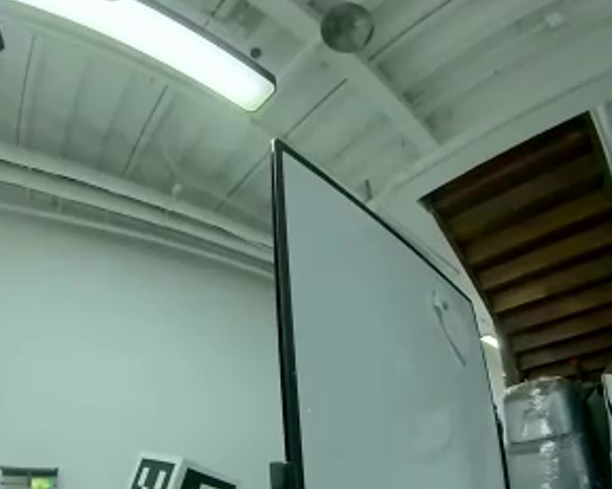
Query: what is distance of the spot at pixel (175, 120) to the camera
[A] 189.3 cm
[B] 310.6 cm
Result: [A]
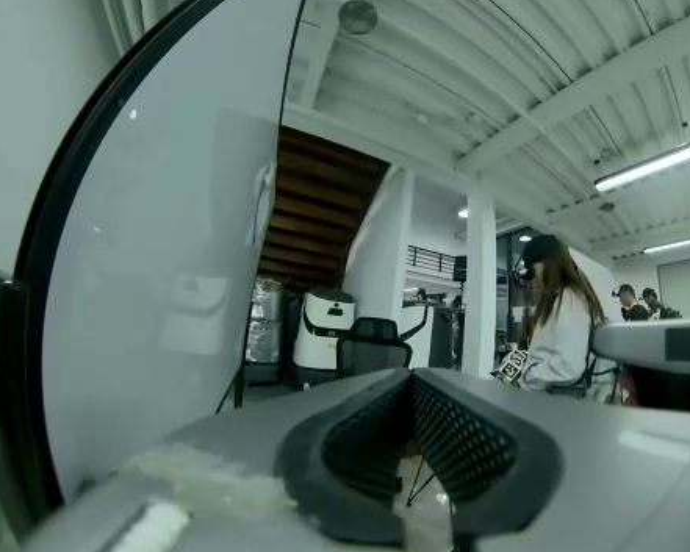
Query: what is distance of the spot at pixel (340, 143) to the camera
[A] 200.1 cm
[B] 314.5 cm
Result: [A]
